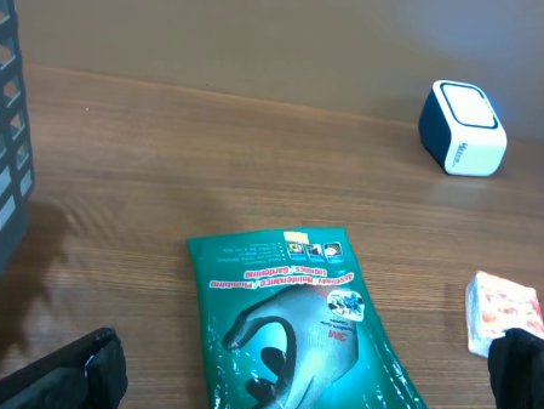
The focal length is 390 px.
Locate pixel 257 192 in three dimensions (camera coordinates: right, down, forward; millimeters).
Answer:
(-14, -12, 416)

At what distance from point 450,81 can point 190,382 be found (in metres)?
0.510

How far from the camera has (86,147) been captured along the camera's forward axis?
0.438m

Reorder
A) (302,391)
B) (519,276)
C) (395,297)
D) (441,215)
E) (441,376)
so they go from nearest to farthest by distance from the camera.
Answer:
1. (302,391)
2. (441,376)
3. (395,297)
4. (519,276)
5. (441,215)

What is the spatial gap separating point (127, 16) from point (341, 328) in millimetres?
492

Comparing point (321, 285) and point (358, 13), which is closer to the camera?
point (321, 285)

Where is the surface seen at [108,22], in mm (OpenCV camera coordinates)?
(-215, -241, 548)

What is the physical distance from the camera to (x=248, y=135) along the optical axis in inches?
20.16

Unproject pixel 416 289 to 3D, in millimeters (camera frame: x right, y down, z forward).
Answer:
(127, 75, 334)

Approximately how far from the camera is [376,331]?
275 millimetres

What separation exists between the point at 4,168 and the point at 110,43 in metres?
0.344

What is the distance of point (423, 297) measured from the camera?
327 millimetres

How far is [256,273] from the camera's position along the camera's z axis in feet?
0.990

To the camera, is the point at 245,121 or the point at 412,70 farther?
the point at 412,70

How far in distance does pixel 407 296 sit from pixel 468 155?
262 millimetres

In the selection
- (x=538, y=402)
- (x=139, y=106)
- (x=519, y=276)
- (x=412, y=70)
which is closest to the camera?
(x=538, y=402)

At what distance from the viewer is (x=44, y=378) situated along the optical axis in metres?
0.073

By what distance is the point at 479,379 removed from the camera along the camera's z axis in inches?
10.62

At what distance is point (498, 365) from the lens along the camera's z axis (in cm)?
9.2

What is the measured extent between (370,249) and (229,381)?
19.1 centimetres

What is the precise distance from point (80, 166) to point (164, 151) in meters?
0.085

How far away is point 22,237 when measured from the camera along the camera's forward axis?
32.5 centimetres
